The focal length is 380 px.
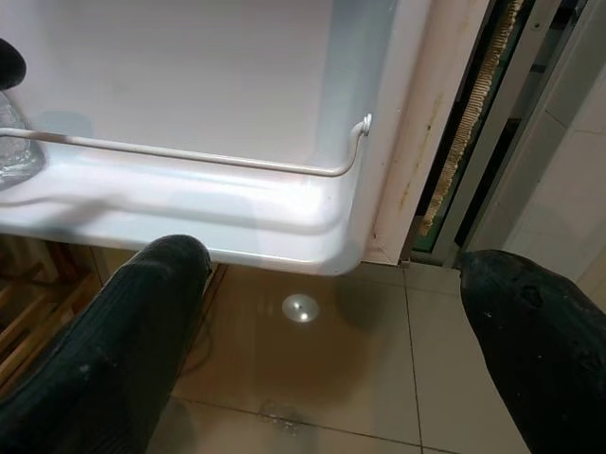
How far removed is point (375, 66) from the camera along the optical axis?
6.75 inches

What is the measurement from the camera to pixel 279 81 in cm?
21.8

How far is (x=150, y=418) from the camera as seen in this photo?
6.9 cm

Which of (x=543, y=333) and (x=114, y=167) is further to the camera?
(x=114, y=167)

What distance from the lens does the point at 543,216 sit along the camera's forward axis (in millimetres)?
913

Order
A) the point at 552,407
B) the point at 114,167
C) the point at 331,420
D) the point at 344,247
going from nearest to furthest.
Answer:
the point at 552,407 → the point at 344,247 → the point at 114,167 → the point at 331,420

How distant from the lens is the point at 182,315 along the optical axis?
8.1cm

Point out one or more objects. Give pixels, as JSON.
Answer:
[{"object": "thin wire rail", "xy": [189, 155]}]

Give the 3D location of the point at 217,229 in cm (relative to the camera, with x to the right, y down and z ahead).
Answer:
(-5.1, 0.3, 22.9)

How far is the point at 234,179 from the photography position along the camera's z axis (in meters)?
0.253

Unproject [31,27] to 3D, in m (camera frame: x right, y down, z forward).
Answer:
(-0.153, -0.111, 0.216)

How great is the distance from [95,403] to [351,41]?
0.639 ft

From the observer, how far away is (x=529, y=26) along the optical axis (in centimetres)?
84.1

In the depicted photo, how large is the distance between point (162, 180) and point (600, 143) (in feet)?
3.029

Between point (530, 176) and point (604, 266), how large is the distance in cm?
29.7

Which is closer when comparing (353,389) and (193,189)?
(193,189)

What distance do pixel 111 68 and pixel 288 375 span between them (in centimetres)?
78.1

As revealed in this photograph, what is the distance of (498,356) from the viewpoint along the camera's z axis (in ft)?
0.266
